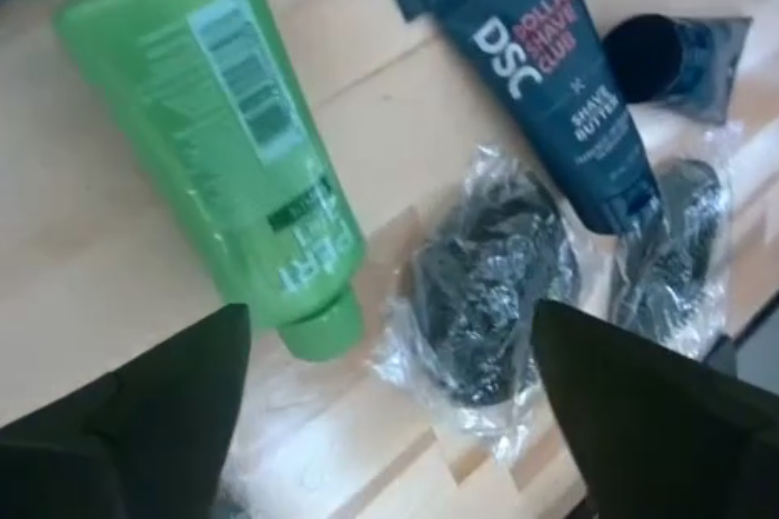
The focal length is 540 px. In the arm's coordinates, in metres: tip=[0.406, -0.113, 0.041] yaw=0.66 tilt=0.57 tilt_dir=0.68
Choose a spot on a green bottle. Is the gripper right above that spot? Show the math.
Green bottle: pixel (169, 35)
Where the gripper would land: (339, 277)
Error right in the image ≈ -0.034 m
Error up in the image ≈ 0.054 m
Image right, in the arm's axes = (cos(yaw), sin(yaw)) = (cos(0.66), sin(0.66)) = (0.790, 0.613)
Image up, in the arm's axes = (-sin(yaw), cos(yaw)) = (-0.613, 0.790)
Move = error right × image right + error up × image up = -0.034 × (0.790, 0.613) + 0.054 × (-0.613, 0.790) = (-0.060, 0.022) m
Target = tip + move = (0.406, -0.113) + (-0.060, 0.022) = (0.346, -0.091) m
Length of the move = √((-0.060)² + 0.022²) = 0.064 m
Lined up (within 0.02 m)? 0.064 ≥ 0.02, so no
